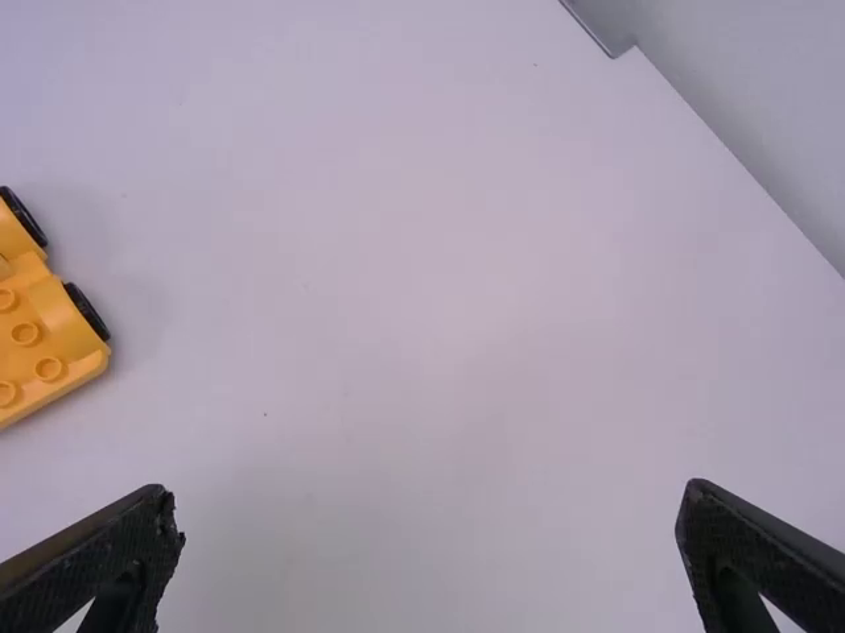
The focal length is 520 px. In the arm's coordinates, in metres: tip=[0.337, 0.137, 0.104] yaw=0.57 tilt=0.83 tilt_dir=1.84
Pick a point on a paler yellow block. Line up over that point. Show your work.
Paler yellow block: pixel (54, 336)
Where the gripper would land: (330, 504)
Gap right in the picture ≈ -0.107 m
Gap up in the picture ≈ 0.059 m
Picture right, in the arm's axes = (cos(yaw), sin(yaw)) = (cos(0.57), sin(0.57)) = (0.842, 0.540)
Picture up, in the arm's axes = (-sin(yaw), cos(yaw)) = (-0.540, 0.842)
Move = gap right × picture right + gap up × picture up = -0.107 × (0.842, 0.540) + 0.059 × (-0.540, 0.842) = (-0.122, -0.008) m
Target = tip + move = (0.337, 0.137) + (-0.122, -0.008) = (0.215, 0.129) m
Length of the move = √((-0.122)² + (-0.008)²) = 0.122 m
Already lined up (within 0.02 m)? 0.122 ≥ 0.02, so no
